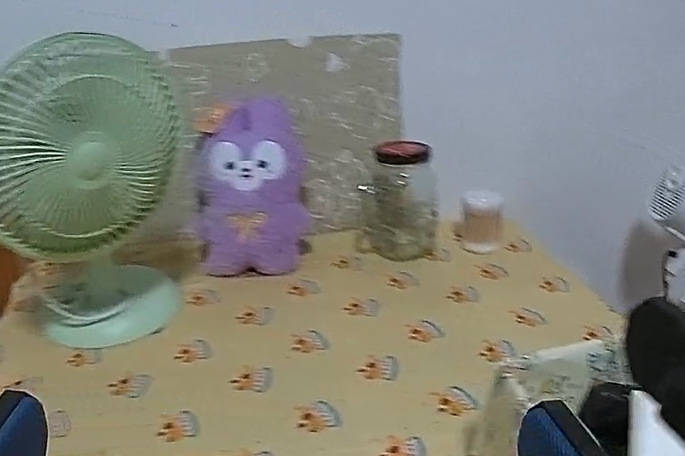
Operator: If you listed the objects in the order a Hebrew reader scans a line, which comes last, the green fan or the purple plush? Return JSON.
Robot: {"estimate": "the green fan"}
Operator: If a divider is placed between the purple plush and the green fan, on which side of it in the image does the green fan end up, left or right? Return JSON.
Robot: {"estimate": "left"}
Operator: Would a student be correct in claiming the camera is closer to the green fan than to the purple plush? Return JSON.
Robot: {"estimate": "yes"}
